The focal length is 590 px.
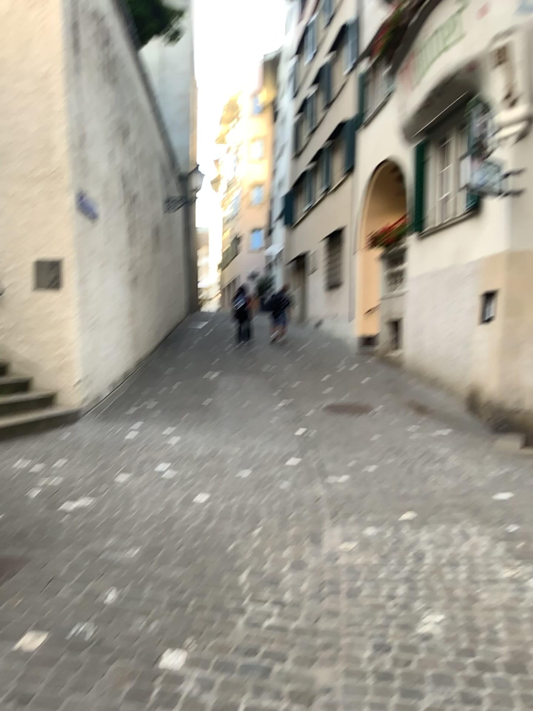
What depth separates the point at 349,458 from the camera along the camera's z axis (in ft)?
16.2

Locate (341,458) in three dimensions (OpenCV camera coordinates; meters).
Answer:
(0.64, 0.93, 4.93)

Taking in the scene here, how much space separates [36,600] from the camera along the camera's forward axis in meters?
2.68

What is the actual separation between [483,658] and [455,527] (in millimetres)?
1450

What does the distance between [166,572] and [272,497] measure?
129 cm

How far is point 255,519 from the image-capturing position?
3.82m

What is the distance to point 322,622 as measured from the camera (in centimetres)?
263

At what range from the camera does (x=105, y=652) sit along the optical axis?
230cm

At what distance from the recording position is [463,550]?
344 centimetres

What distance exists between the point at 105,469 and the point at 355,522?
2195 millimetres

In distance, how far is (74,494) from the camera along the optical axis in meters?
4.21

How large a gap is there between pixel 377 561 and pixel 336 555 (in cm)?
23

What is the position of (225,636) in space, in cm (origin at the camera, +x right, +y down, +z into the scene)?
(-17, 121, 248)

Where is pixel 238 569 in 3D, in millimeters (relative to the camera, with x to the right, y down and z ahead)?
(-142, 1181, 3143)

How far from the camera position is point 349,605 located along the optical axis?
9.17 feet

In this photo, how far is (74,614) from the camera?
8.44 ft
